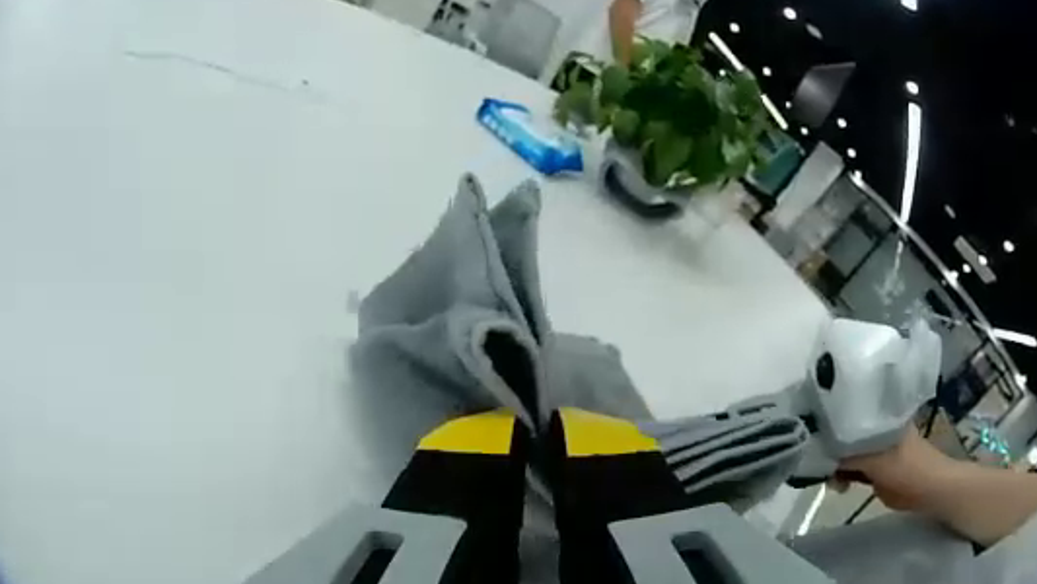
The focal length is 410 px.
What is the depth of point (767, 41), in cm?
446.8
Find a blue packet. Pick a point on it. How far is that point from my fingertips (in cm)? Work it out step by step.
Where the fingertips would meet: at (521, 396), depth ~ 12.4 cm
Blue packet: at (506, 119), depth ~ 60.6 cm
Forward = object depth - fingertip depth = 60.6 - 12.4 = 48.2 cm
Right of the fingertips ~ -3.1 cm
Down from the fingertips ~ -22.7 cm
Straight-line distance = sqrt(forward**2 + right**2 + down**2) = sqrt(48.2**2 + (-3.1)**2 + (-22.7)**2) = 53.4 cm
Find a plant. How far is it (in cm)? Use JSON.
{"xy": [693, 125], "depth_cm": 58.4}
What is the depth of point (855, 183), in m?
4.542
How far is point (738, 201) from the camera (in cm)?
67.4
